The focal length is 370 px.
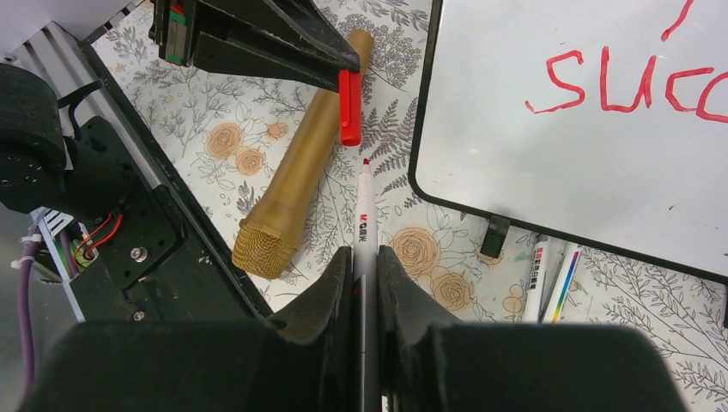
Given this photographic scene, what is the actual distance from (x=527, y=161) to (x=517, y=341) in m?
0.225

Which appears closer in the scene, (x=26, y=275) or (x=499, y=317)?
(x=499, y=317)

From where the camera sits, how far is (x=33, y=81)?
27.8 centimetres

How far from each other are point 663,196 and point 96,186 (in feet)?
1.382

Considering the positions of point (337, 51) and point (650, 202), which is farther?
point (650, 202)

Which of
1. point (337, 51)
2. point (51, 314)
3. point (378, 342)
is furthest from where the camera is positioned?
point (51, 314)

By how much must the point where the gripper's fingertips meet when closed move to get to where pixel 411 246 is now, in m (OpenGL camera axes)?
(0.035, -0.010, -0.139)

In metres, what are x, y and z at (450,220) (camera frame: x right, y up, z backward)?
(0.064, -0.008, -0.289)

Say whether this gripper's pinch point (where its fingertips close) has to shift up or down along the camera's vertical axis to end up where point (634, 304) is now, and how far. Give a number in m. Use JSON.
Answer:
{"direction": "down", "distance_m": 0.044}

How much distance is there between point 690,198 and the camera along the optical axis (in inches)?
8.19

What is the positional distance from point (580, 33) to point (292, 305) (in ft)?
0.662

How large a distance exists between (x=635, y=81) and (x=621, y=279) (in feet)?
0.435

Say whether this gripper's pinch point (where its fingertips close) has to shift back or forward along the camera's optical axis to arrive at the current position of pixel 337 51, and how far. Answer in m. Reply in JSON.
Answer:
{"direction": "forward", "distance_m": 0.039}

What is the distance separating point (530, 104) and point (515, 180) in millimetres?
50

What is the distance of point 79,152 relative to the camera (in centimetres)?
30.6

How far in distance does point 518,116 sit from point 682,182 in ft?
0.316

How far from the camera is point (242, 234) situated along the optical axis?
0.899ft

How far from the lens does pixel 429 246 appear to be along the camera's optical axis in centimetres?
28.6

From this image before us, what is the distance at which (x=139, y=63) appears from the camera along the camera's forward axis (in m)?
0.429

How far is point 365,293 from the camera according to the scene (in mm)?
118

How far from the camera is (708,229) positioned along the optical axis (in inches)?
8.32

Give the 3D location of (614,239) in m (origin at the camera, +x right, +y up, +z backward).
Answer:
(0.158, -0.018, -0.236)

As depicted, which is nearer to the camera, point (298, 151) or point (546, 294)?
point (546, 294)

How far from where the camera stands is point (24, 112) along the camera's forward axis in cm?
25.6

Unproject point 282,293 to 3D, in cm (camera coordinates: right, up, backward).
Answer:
(-6.9, -6.7, -29.9)

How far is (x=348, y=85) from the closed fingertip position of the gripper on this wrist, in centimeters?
9.6

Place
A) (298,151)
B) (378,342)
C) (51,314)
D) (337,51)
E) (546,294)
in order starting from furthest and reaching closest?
1. (51,314)
2. (298,151)
3. (546,294)
4. (337,51)
5. (378,342)
